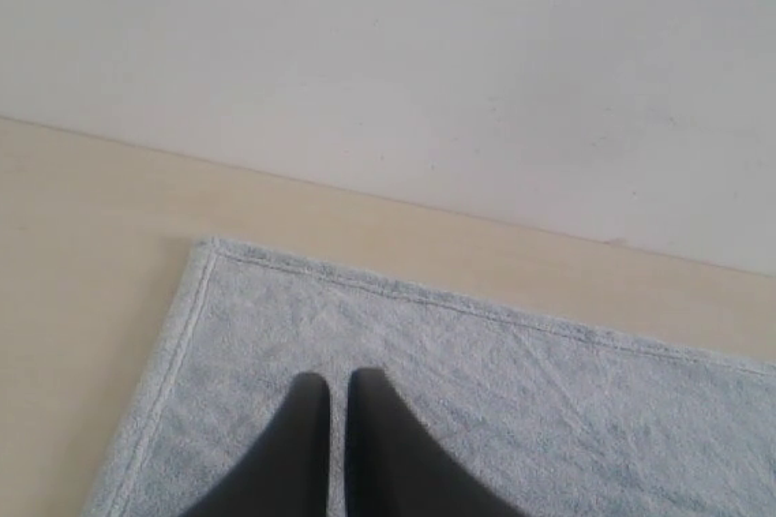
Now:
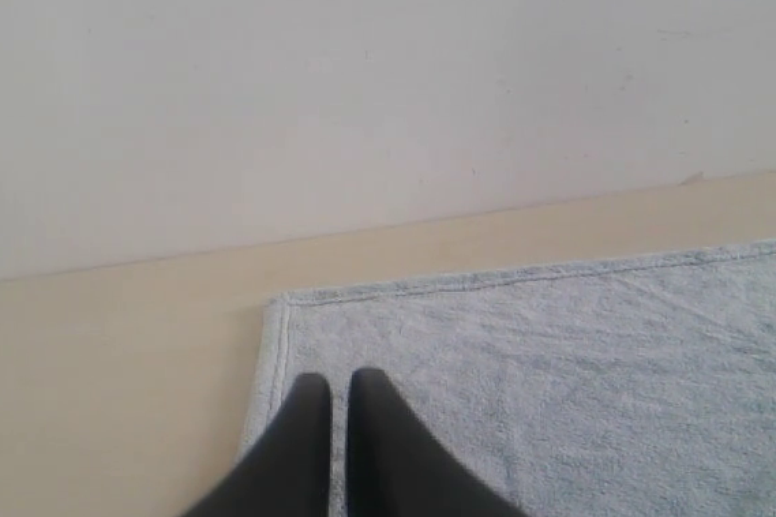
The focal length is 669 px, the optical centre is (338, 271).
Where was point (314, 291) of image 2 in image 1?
[244, 244]
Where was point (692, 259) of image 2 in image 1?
[581, 335]
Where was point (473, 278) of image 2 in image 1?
[394, 286]
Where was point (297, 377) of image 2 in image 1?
[203, 341]
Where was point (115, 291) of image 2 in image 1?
[43, 165]
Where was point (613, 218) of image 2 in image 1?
[534, 261]
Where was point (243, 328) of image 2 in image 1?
[165, 262]
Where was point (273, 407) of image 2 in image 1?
[172, 368]
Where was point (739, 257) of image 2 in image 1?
[620, 346]
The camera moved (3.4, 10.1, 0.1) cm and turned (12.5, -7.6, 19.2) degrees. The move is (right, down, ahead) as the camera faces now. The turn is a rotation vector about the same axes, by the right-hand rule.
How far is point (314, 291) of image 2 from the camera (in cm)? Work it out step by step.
Same point in image 1: (244, 244)
Lens distortion: small
With the camera's turn undone = (244, 244) rotated by (-12.5, 7.6, -19.2) degrees = (352, 406)
Parallax in y = 406 - 291 = 115 px
Pixels from centre = 406 - 271 = 135 px
Depth = (focal length * move down - pixels from centre * move ahead) / parallax = (669 * 10.1 - 135 * 0.1) / 115 = (6756.9 - 13.5) / 115 = 6743.4 / 115 = 58.6 cm
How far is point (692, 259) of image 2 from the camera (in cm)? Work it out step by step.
Same point in image 1: (581, 335)
Lens distortion: small
With the camera's turn undone = (581, 335) rotated by (-12.5, 7.6, -19.2) degrees = (730, 384)
Parallax in y = 384 - 259 = 125 px
Pixels from centre = 384 - 271 = 113 px
Depth = (focal length * move down - pixels from centre * move ahead) / parallax = (669 * 10.1 - 113 * 0.1) / 125 = (6756.9 - 11.3) / 125 = 6745.6 / 125 = 54.0 cm
